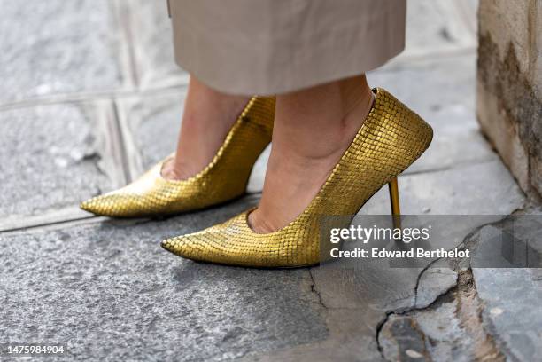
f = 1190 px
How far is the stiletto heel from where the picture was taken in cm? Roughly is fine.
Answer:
Around 105 cm.
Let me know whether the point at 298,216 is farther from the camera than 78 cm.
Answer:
yes
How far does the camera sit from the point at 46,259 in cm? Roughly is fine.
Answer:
110 cm, roughly.
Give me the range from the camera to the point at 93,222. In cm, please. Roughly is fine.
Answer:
It's about 116 cm away.
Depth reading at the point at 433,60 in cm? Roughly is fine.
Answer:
About 144 cm from the camera.
